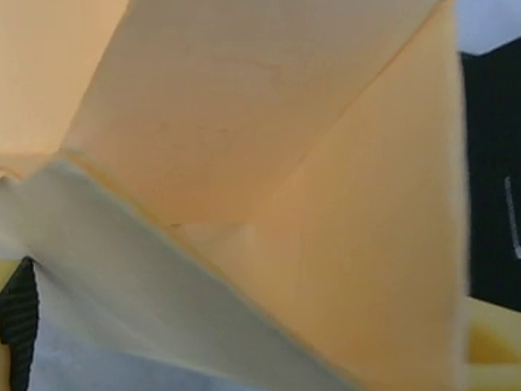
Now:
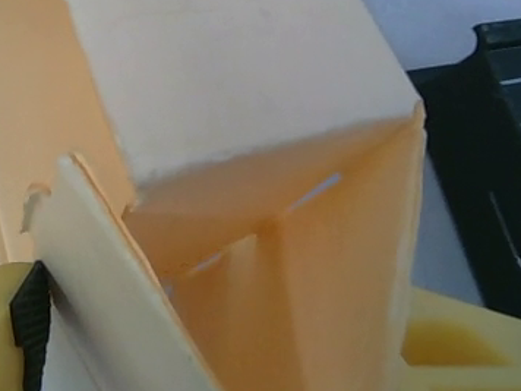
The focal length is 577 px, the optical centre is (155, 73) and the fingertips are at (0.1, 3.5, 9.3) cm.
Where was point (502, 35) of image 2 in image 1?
out of view
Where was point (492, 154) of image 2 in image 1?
out of view
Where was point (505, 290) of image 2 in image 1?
[493, 279]
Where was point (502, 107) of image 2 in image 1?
out of view
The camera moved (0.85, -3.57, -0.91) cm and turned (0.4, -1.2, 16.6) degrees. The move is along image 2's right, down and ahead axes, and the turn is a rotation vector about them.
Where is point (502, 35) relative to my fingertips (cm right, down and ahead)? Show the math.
In image 1: out of view, so can't triangulate
Estimated depth ≈ 16.9 cm
Right of the camera = (x − centre x) × depth ÷ focal length = (502 − 155) × 16.9 ÷ 577 = 10.2 cm
Down from the camera = (y − centre y) × depth ÷ focal length = (35 − 73) × 16.9 ÷ 577 = -1.1 cm
From the fingertips = (right, down, depth) − fingertips = (10.2, -1.1, 16.9) − (0.1, 3.5, 9.3) = (10.1, -4.6, 7.6) cm
If I closed now, would that point be between the fingertips? no
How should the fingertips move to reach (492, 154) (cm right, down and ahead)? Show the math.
In image 1: out of view, so can't triangulate
Estimated depth ≈ 17.0 cm
Right of the camera = (x − centre x) × depth ÷ focal length = (492 − 155) × 17.0 ÷ 577 = 9.9 cm
Down from the camera = (y − centre y) × depth ÷ focal length = (154 − 73) × 17.0 ÷ 577 = 2.4 cm
From the fingertips = (right, down, depth) − fingertips = (9.9, 2.4, 17.0) − (0.1, 3.5, 9.3) = (9.8, -1.1, 7.7) cm
If I closed now, would that point be between the fingertips? no
